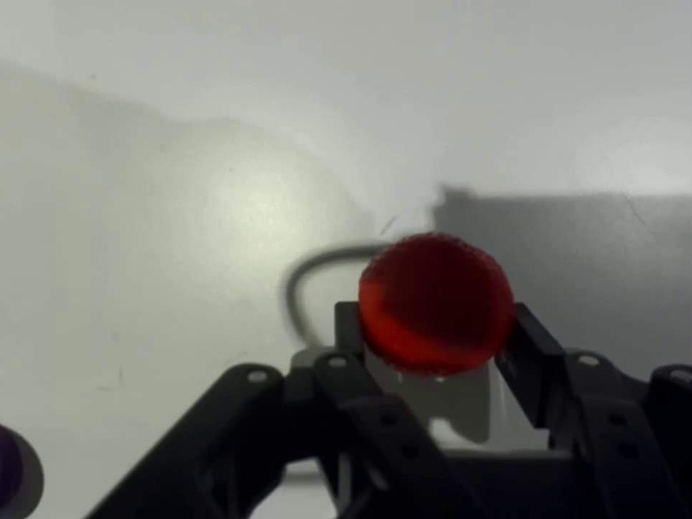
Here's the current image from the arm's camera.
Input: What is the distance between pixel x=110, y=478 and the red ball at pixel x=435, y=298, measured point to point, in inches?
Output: about 6.8 in
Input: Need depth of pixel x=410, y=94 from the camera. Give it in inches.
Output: about 8.0 in
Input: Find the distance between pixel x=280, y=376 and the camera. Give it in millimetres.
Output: about 119 mm
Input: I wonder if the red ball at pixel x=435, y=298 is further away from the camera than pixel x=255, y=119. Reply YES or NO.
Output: NO
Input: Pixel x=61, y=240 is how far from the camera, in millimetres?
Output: about 222 mm
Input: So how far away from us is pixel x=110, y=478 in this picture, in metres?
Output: about 0.227 m
